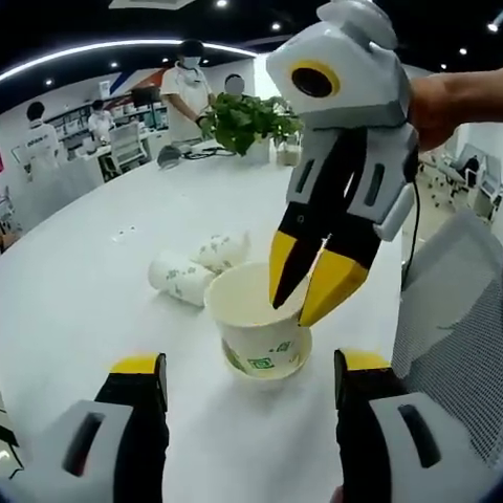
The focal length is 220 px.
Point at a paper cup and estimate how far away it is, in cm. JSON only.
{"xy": [175, 277], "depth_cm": 29.1}
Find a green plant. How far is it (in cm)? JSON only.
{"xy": [240, 121], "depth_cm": 66.0}
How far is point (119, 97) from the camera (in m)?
3.682
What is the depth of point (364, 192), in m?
0.103
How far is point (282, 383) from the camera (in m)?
0.219
